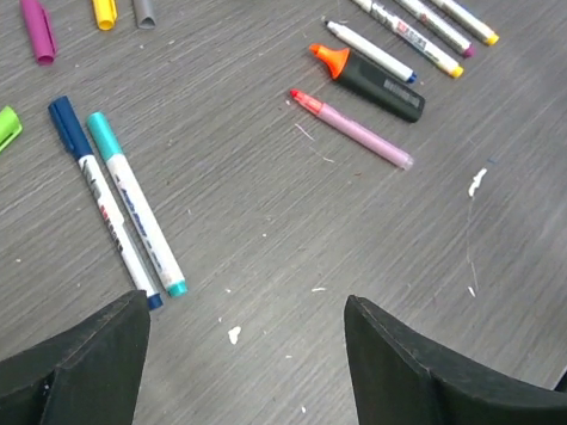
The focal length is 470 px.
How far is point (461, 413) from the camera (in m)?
0.068
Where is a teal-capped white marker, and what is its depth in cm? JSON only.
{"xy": [104, 137], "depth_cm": 28.3}
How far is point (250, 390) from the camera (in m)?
0.282
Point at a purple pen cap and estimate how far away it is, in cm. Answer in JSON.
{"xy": [35, 16], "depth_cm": 28.9}
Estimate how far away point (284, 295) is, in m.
0.303
